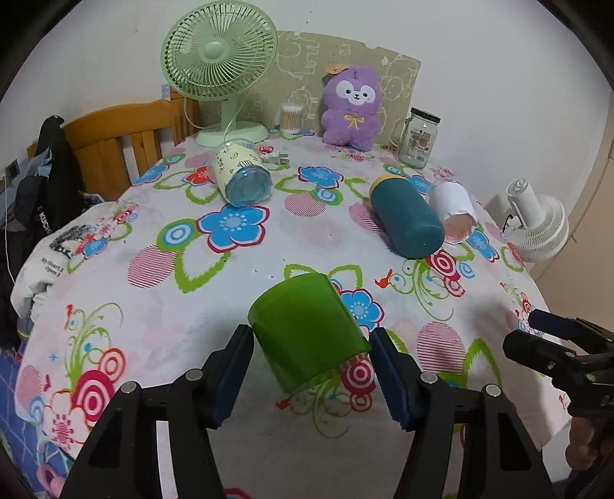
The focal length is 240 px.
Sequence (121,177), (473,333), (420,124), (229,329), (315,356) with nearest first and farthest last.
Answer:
(315,356) < (229,329) < (473,333) < (420,124) < (121,177)

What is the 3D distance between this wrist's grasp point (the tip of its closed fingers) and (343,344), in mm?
36

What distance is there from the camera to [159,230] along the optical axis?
23.7 cm

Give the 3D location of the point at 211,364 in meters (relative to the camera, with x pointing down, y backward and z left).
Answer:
(0.038, -0.081, 0.038)

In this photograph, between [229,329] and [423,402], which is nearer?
[423,402]

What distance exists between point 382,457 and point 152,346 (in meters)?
0.188

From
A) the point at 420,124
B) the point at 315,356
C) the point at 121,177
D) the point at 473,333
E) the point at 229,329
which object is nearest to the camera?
the point at 315,356

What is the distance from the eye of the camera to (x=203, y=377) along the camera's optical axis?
71mm

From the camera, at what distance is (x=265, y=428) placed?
12.6 cm

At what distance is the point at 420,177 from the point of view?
17.67 inches

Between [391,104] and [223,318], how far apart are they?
0.636 m

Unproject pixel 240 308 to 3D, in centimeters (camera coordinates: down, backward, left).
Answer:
(3.3, -18.7, 5.6)

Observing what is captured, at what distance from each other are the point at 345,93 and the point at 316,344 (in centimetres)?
53.9

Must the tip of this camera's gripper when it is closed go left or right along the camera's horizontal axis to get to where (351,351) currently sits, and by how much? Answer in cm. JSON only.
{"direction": "right", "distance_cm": 1.9}

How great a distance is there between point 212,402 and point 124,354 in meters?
0.140

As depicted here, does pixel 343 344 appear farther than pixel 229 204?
No

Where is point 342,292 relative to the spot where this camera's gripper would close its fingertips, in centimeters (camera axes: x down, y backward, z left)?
(-1.2, -8.1, -3.0)

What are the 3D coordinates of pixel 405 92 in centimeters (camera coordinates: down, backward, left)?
(-46.3, -45.9, -25.4)

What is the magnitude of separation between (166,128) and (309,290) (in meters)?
0.699

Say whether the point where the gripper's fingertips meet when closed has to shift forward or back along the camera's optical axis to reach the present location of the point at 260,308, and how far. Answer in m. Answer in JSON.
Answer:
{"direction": "back", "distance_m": 0.018}

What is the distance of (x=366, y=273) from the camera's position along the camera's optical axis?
0.230m

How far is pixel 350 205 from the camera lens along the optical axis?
12.30 inches

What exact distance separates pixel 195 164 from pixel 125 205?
15.3cm

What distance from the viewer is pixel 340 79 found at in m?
0.411

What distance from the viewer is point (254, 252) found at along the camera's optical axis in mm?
231

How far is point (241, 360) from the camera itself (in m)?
0.093

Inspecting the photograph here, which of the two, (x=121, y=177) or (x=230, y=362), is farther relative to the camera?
(x=121, y=177)
